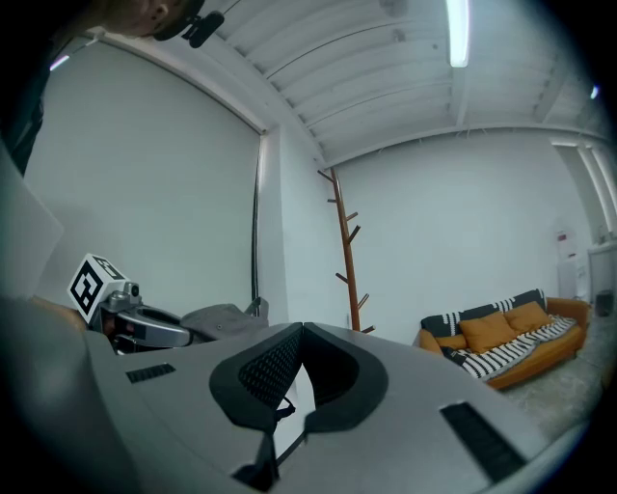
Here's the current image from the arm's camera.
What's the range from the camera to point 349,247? Point 349,247 sits about 60.5 centimeters away.
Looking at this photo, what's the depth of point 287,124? I'd say 116.6 centimeters.
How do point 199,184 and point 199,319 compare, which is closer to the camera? Point 199,319, it seems.
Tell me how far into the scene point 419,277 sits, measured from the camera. Looks like 125.0 centimeters.
